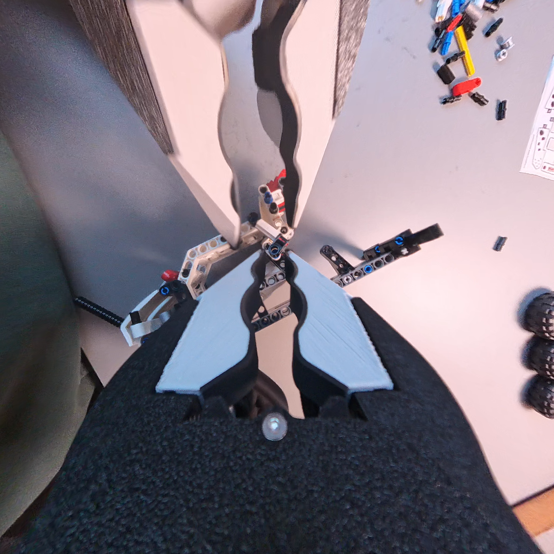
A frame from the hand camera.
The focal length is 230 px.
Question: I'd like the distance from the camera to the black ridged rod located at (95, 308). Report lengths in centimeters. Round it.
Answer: The black ridged rod located at (95, 308) sits about 19 centimeters away.

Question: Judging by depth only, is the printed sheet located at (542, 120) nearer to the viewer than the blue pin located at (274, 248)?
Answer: no

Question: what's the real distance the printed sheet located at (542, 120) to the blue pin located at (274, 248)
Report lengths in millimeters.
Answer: Somewhere around 319 millimeters.

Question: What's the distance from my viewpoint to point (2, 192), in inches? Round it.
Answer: Its depth is about 6 inches.

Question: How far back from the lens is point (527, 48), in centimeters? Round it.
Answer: It's 22 centimeters away.

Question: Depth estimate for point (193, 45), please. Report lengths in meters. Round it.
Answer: 0.07 meters.

